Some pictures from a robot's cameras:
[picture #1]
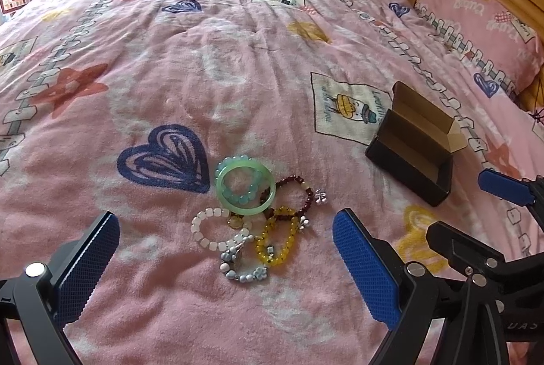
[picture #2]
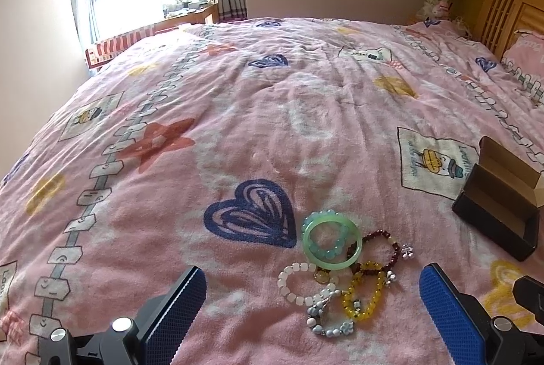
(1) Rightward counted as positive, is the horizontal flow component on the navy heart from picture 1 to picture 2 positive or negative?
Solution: Positive
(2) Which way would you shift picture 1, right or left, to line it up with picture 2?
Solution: Right
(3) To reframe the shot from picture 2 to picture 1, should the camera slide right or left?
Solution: Right
